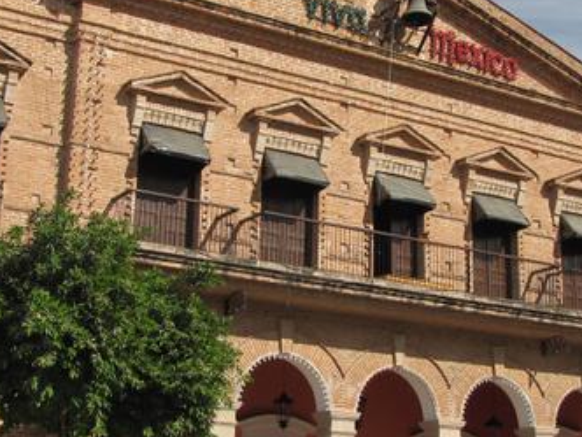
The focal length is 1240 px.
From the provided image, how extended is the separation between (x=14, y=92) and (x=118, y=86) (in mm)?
1869

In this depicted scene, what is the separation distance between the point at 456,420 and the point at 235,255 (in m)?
5.46

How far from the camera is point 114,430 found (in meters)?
17.4

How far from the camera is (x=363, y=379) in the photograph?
2294 centimetres

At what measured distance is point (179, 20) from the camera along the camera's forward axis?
75.4 ft

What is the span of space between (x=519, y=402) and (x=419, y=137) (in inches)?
224

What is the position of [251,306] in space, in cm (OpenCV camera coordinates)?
(-69, 154, 2194)

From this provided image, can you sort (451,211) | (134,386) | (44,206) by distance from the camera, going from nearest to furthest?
(134,386), (44,206), (451,211)

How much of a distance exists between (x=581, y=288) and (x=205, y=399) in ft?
39.7

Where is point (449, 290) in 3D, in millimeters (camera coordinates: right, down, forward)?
(3128, 1415, 24425)

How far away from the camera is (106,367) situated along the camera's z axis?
16.5m

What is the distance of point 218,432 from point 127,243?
458 centimetres

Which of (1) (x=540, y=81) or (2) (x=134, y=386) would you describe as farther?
(1) (x=540, y=81)

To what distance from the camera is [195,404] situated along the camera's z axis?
17619 millimetres

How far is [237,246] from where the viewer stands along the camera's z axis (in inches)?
883

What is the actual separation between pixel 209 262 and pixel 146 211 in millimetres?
2189

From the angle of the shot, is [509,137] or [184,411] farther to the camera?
[509,137]

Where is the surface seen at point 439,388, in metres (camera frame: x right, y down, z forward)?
(2.84, 3.26, 23.81)

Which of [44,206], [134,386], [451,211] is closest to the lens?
[134,386]

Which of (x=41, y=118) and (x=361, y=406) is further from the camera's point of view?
(x=361, y=406)

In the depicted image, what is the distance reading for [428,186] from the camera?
25151mm

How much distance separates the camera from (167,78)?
882 inches

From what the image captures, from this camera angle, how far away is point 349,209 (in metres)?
24.0
